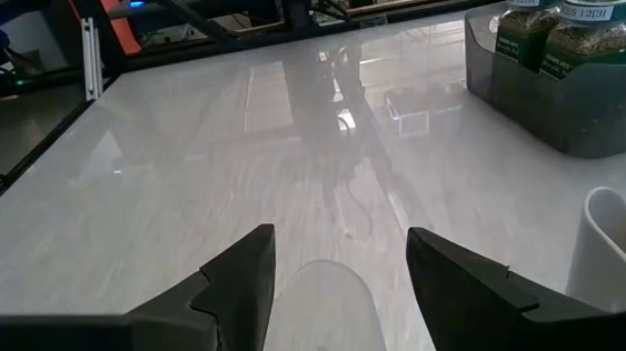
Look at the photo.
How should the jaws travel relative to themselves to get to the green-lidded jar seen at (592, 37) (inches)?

8.0 in right, 2.4 in up, 7.6 in forward

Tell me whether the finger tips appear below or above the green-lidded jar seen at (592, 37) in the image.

below

